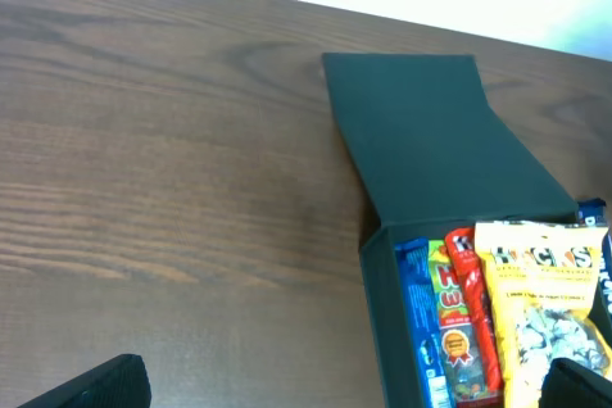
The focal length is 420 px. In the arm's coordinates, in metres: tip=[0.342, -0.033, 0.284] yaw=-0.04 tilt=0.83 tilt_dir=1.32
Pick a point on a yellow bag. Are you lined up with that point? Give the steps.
Yellow bag: pixel (542, 257)
Where the gripper would land if it went straight down: (263, 381)
Gap right in the image ≈ 0.231 m
Gap up in the image ≈ 0.107 m
Image right, in the arm's axes = (cos(yaw), sin(yaw)) = (cos(-0.04), sin(-0.04)) = (0.999, -0.040)
Image up, in the arm's axes = (-sin(yaw), cos(yaw)) = (0.040, 0.999)
Move = gap right × image right + gap up × image up = 0.231 × (0.999, -0.040) + 0.107 × (0.040, 0.999) = (0.235, 0.098) m
New position = tip + move = (0.342, -0.033) + (0.235, 0.098) = (0.577, 0.065) m
Distance to move = √(0.235² + 0.098²) = 0.255 m
Lined up (within 0.02 m)? 0.255 ≥ 0.02, so no
